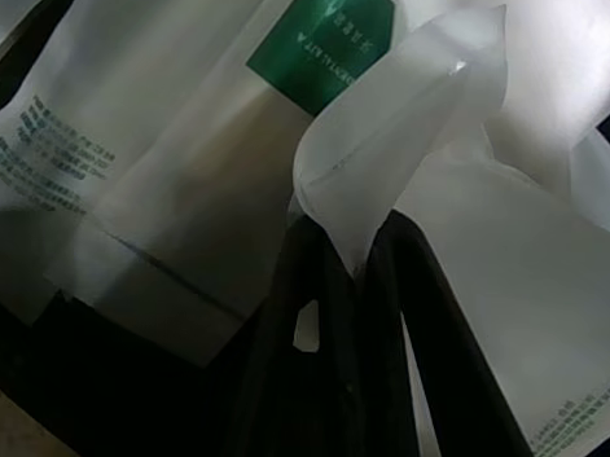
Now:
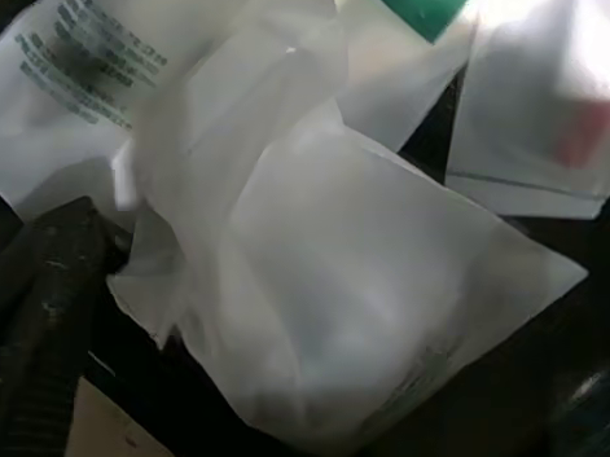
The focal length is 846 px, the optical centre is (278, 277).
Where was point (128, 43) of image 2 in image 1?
[81, 145]
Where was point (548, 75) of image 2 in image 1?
hidden
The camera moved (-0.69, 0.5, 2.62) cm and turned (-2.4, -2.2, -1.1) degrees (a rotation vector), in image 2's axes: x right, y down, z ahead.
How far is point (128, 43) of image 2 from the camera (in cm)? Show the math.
In image 1: (81, 145)
Lens distortion: small
Corrected for the turn = (81, 145) rotated by (2.4, 2.2, 1.1) degrees = (117, 106)
Disparity in y = 106 - 43 = 63 px
Pixels from centre = 106 - 277 = -171 px
Depth = (focal length · move down - pixels from centre · move ahead) / disparity = (846 · 0.5 - (-171) · 2.62) / 63 = (423 - (-448.02)) / 63 = 871.02 / 63 = 13.8 cm
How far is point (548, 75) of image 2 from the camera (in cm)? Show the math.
In image 1: hidden, so can't triangulate
Depth by eye ≈ 15.0 cm
